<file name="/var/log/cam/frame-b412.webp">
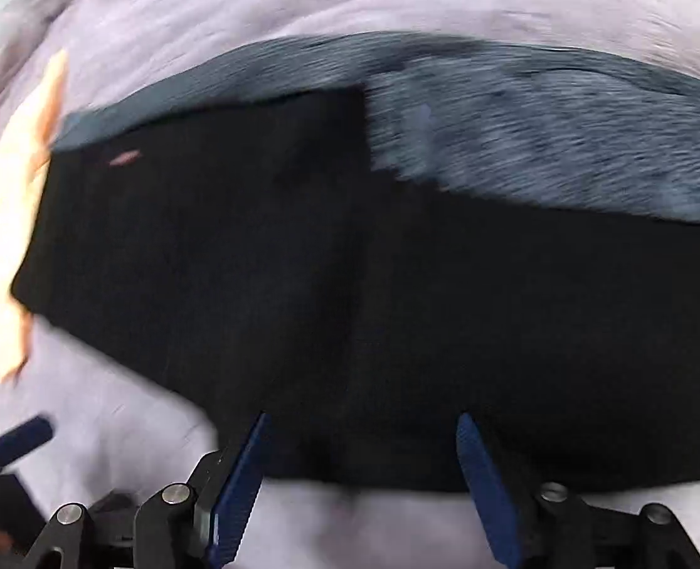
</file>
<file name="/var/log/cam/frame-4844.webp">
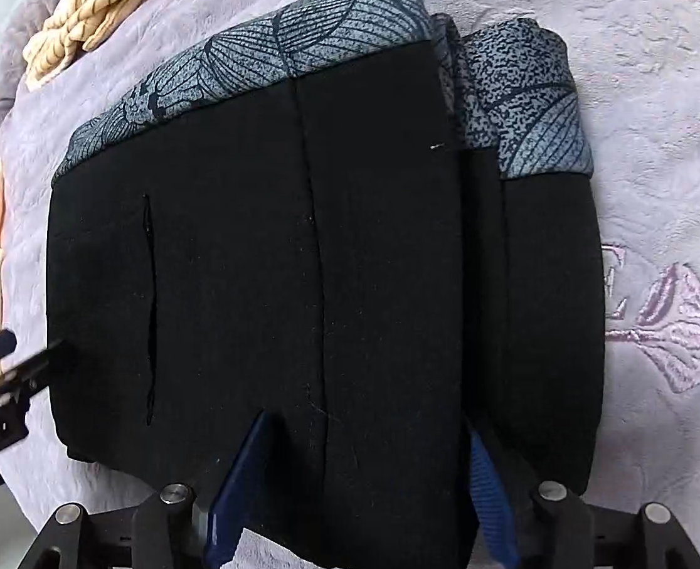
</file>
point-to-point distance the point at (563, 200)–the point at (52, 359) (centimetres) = 25.3
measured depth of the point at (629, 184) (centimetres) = 11.8
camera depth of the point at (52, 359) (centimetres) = 17.1
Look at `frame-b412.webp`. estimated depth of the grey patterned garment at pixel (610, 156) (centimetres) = 11.4
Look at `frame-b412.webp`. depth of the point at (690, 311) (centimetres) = 9.9
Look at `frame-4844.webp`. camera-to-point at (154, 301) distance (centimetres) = 14.7
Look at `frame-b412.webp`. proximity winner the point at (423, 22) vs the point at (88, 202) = point at (423, 22)
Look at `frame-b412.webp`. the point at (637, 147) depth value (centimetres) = 11.0
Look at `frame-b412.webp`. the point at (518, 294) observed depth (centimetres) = 12.4
